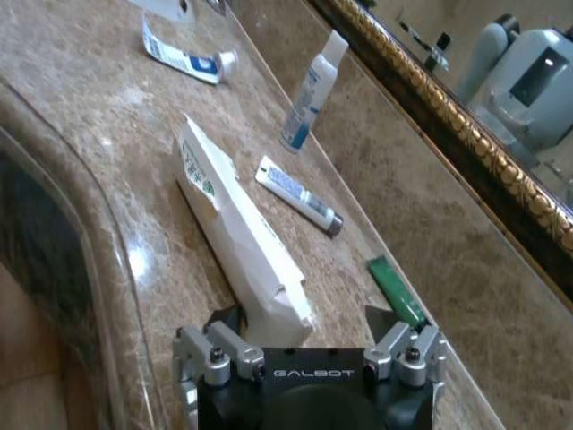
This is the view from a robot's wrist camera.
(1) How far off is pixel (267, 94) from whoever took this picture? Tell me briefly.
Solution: That's 54.7cm.
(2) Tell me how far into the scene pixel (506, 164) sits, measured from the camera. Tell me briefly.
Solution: Somewhere near 34.7cm.
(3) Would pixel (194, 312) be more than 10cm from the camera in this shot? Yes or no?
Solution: Yes
